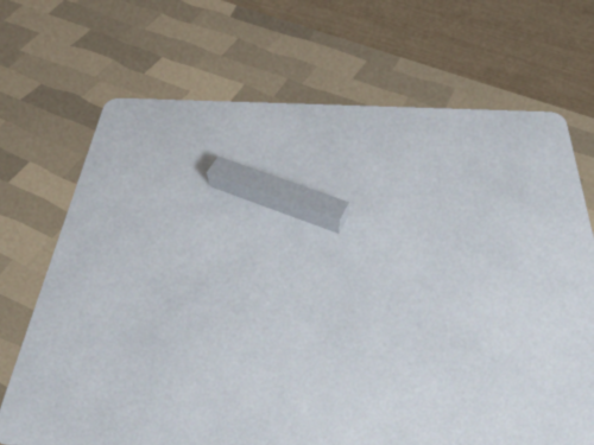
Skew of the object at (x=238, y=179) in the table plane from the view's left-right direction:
25°
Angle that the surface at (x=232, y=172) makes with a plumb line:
90°
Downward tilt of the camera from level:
54°
